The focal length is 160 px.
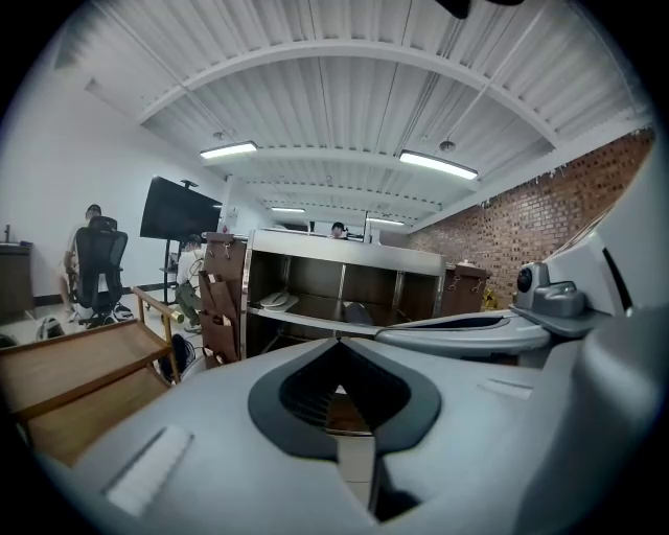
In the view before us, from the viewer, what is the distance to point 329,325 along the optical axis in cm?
57.2

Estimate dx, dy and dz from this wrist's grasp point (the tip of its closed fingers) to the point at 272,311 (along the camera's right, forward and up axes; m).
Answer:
(-0.250, 0.472, -0.137)

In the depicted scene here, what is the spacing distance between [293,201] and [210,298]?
16.549 feet

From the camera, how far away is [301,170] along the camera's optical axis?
324.3 centimetres

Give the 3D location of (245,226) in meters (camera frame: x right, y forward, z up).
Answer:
(-2.640, 4.266, 1.117)

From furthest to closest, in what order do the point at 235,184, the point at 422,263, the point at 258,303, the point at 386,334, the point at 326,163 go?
1. the point at 235,184
2. the point at 326,163
3. the point at 258,303
4. the point at 422,263
5. the point at 386,334

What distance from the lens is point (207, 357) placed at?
0.593m

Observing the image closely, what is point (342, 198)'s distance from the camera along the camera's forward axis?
445.3 centimetres

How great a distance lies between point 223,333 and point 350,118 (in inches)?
102.54

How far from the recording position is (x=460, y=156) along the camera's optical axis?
1800mm

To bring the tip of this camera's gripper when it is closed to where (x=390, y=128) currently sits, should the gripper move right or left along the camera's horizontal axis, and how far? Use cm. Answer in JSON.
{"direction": "right", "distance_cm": 77.5}

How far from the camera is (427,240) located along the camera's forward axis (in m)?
4.265

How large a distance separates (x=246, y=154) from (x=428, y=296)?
11.972 ft

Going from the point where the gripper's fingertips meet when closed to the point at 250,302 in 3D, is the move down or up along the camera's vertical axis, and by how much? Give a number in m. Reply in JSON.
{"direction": "down", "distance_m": 0.107}

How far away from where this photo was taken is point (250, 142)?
1781 mm

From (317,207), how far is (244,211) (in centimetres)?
232.4

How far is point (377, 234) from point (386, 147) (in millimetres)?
3010

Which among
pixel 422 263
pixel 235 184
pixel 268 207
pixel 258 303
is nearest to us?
pixel 422 263

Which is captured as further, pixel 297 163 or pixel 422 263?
pixel 297 163

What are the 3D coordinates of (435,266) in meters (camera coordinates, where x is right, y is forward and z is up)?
(0.371, 0.518, -0.012)

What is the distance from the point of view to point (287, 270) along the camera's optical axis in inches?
39.25

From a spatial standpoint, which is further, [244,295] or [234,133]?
[234,133]

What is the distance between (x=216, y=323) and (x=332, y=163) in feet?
10.590

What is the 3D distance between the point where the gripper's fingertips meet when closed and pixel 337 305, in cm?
73.8

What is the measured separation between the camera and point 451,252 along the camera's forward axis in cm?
305.2

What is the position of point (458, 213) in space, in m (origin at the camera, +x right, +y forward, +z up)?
(2.769, 2.881, 1.114)
